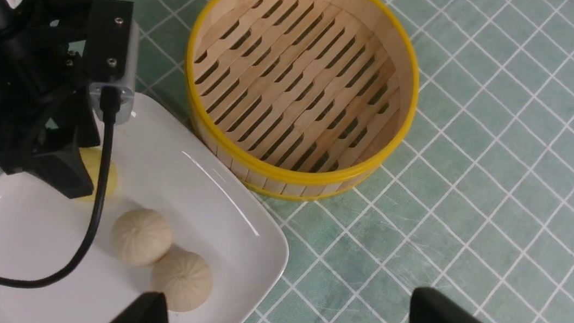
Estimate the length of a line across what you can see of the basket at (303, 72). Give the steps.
Actual size ≈ 21.5 cm
Edges: (189, 97), (417, 97)
Size in pixels = 417 - 189 = 228 px
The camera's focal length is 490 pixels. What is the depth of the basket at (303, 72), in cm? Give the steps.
Distance from the camera = focal length × actual size / size in pixels = 490 × 21.5 / 228 = 46.2 cm
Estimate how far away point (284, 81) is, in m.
0.503
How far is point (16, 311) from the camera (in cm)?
42.7
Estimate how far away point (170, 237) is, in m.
0.439
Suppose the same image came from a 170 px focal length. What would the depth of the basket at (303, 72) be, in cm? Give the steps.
Distance from the camera = focal length × actual size / size in pixels = 170 × 21.5 / 228 = 16.0 cm
